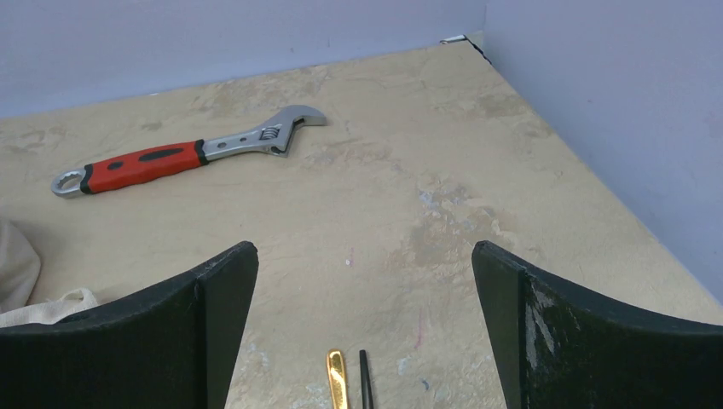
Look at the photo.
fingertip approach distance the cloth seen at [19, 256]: 0.063 meters
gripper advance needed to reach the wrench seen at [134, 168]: 0.157 meters
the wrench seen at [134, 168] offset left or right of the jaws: 0.212 meters left
